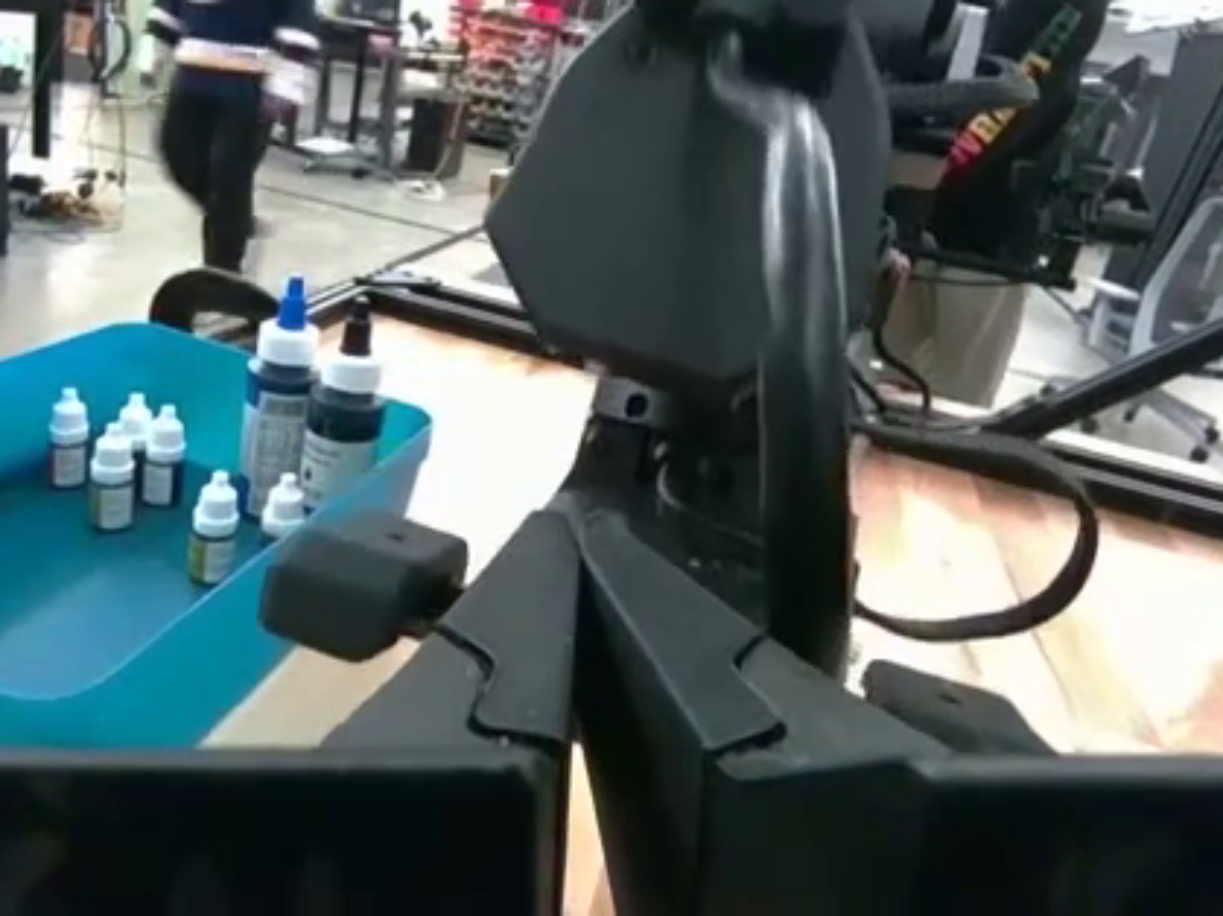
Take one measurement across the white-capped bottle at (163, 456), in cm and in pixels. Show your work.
Real span ≈ 4.8 cm
Opposite edges: (156, 506), (170, 408)
Span in the image = √((170 - 156)² + (506 - 408)²) = 99 px
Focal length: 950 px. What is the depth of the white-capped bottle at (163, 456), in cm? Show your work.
Depth = focal length · real span / span in the image = 950 · 4.8 / 99 = 46.1 cm
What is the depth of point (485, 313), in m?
0.85
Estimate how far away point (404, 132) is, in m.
4.54
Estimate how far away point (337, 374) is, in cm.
43.8
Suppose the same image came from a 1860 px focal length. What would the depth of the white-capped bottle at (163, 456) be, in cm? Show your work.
Depth = focal length · real span / span in the image = 1860 · 4.8 / 99 = 90.2 cm
